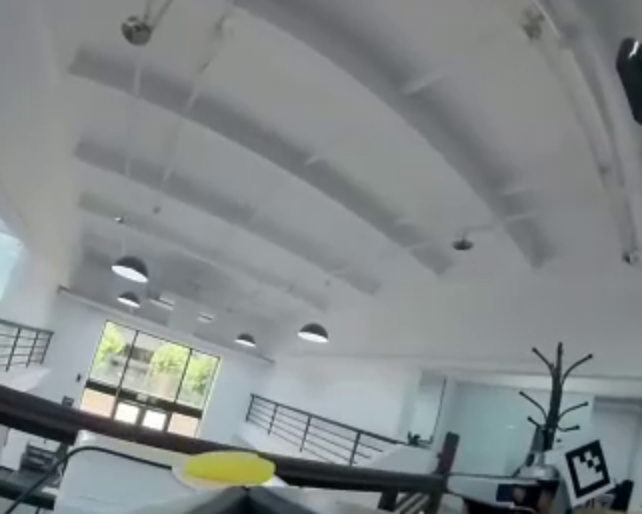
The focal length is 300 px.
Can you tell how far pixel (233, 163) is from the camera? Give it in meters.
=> I'd estimate 3.82 m.
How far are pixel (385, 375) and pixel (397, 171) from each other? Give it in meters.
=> 3.34 m or so.
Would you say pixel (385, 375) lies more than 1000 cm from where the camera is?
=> nope
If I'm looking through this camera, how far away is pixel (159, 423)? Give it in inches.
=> That's 225 in.
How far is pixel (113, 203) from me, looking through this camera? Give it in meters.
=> Its depth is about 4.67 m.
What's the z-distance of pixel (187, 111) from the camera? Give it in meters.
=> 2.98 m or so.
